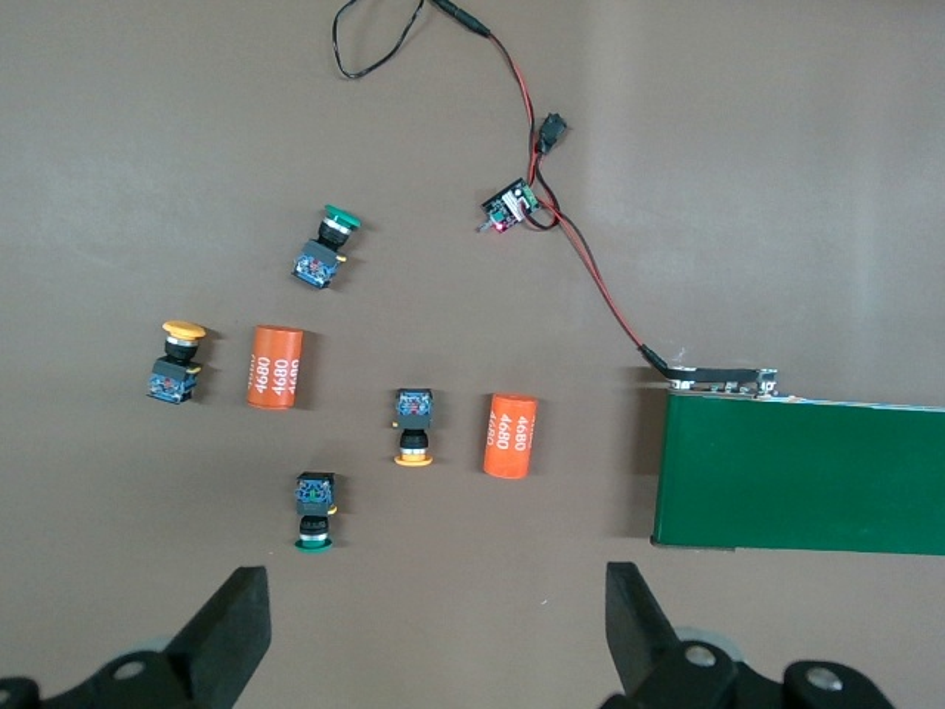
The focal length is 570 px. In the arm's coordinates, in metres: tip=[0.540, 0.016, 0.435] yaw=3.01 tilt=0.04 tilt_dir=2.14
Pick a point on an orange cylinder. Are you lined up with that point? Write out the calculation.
Orange cylinder: at (513, 412)
Spot straight below the gripper: (456, 369)
Offset right in the picture ≈ 0.055 m
Offset up in the picture ≈ -0.038 m
Picture right, in the arm's axes = (cos(yaw), sin(yaw)) = (cos(3.01), sin(3.01)) = (-0.991, 0.131)
Picture up, in the arm's axes = (-sin(yaw), cos(yaw)) = (-0.131, -0.991)
Move = offset right × picture right + offset up × picture up = 0.055 × (-0.991, 0.131) + (-0.038) × (-0.131, -0.991) = (-0.050, 0.045) m
Goal = tip + move = (0.540, 0.016) + (-0.050, 0.045) = (0.490, 0.061) m
Distance to move = √((-0.050)² + 0.045²) = 0.067 m
Lined up (within 0.02 m)? 0.067 ≥ 0.02, so no
